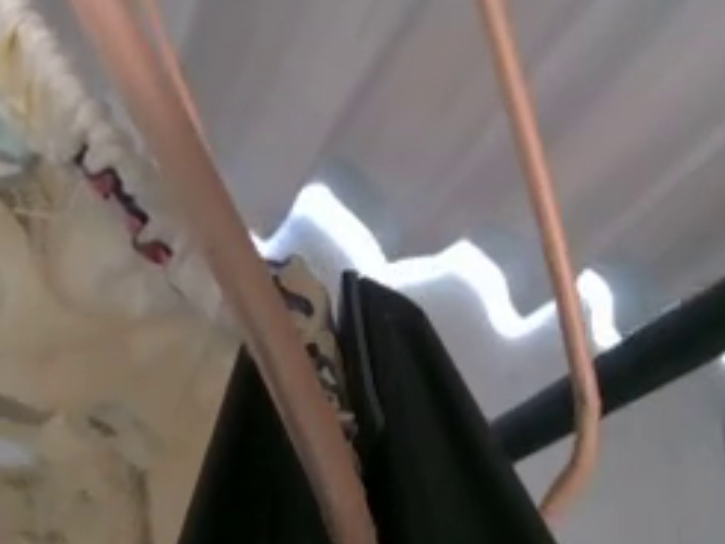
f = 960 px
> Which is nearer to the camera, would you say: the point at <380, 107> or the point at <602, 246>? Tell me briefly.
Pretty sure it's the point at <380, 107>.
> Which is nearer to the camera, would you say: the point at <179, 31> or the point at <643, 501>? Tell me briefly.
Pretty sure it's the point at <179, 31>.
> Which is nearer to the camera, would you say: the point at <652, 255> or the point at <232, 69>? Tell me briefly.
Pretty sure it's the point at <232, 69>.
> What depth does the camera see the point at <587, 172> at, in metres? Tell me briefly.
It's about 1.33 m away.
